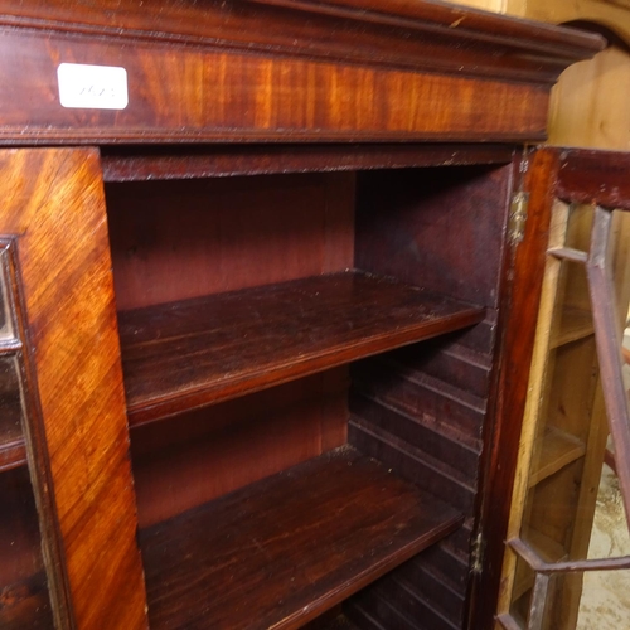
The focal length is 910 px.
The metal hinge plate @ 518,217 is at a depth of 45.0 in.
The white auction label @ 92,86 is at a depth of 31.3 in.
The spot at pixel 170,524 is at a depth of 49.3 in.
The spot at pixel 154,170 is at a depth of 34.0 in.
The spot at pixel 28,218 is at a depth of 31.2 in.
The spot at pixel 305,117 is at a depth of 36.0 in.
